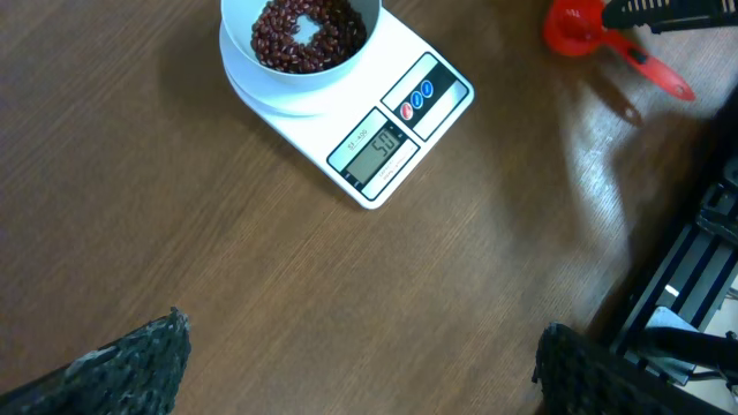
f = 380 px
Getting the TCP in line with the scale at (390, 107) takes 1.9 centimetres to the right and 0.5 centimetres up.
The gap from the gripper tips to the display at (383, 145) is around 25.5 centimetres.
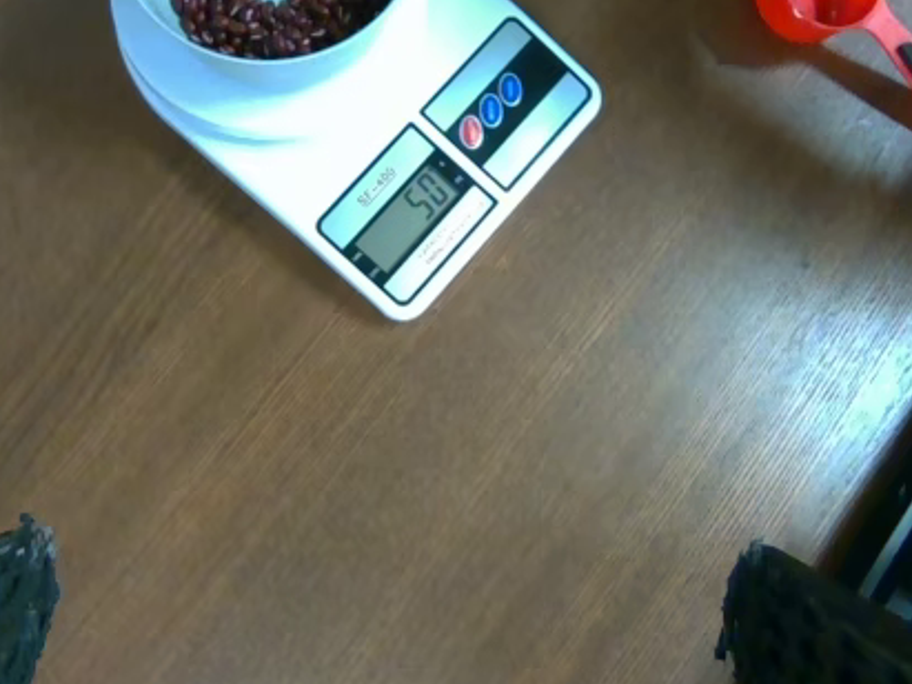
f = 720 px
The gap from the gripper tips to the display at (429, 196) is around 25.6 centimetres.
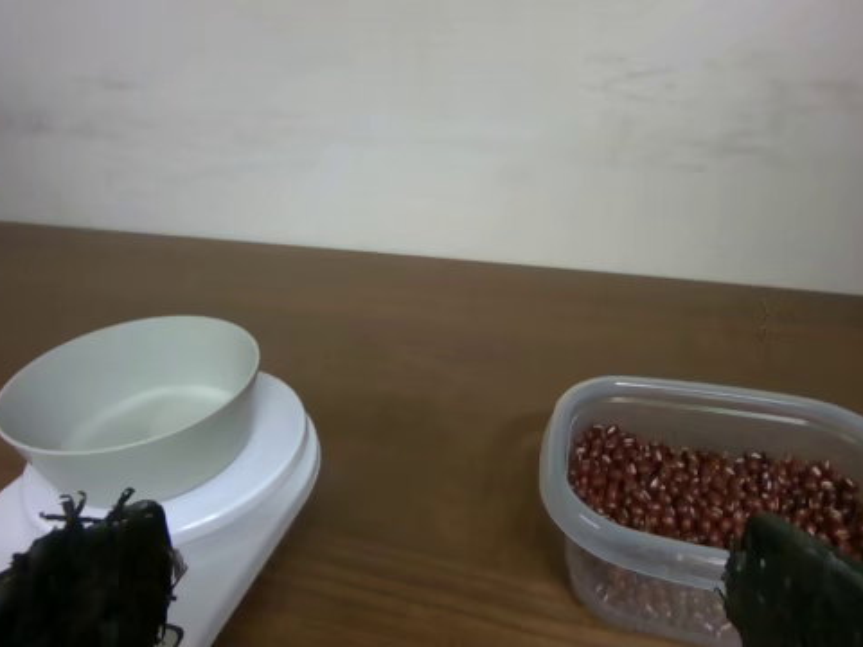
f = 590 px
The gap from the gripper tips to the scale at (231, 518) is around 22.2 centimetres.
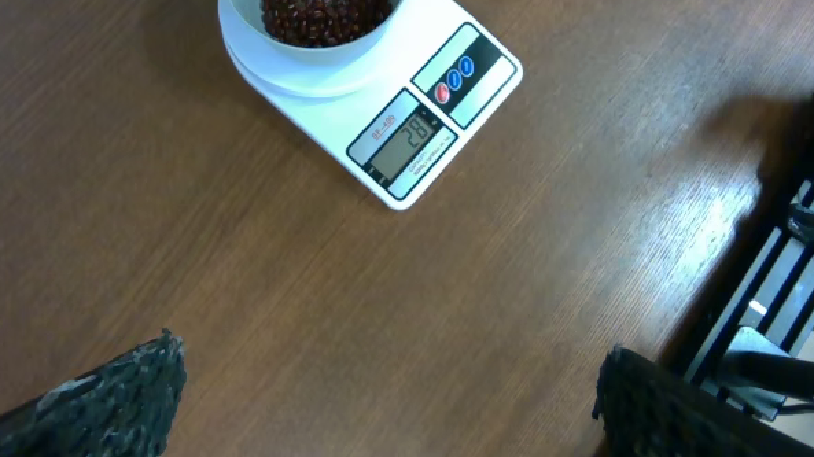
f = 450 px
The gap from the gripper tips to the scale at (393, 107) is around 26.0 centimetres.
